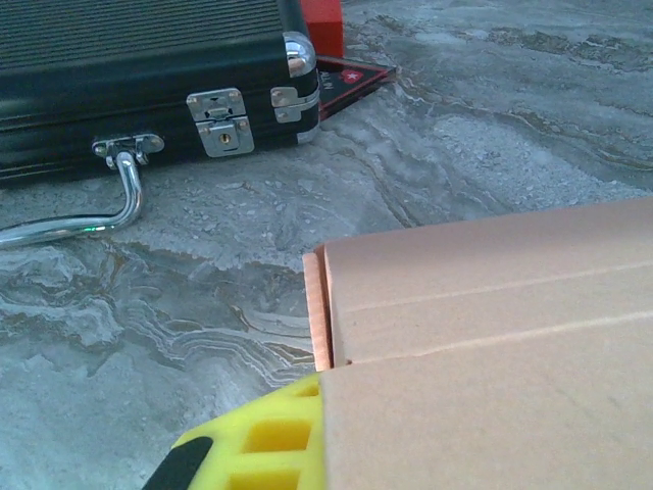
Q1. Which is nearest the camera out of the spot at pixel (510, 78) and the spot at pixel (97, 242)? Tell me briefly.
A1. Should be the spot at pixel (97, 242).

Q2. The spot at pixel (296, 339) is it farther from camera than the spot at pixel (223, 19)? Reply YES or NO.
A2. NO.

Q3. Checking: how far is the spot at pixel (138, 228) from my camera right now? Use centimeters. Answer in a sentence.
A3. Its depth is about 21.4 centimetres.

Q4. From the viewpoint of this shot, is the spot at pixel (13, 128) under 30 centimetres away? Reply YES or NO.
A4. YES.

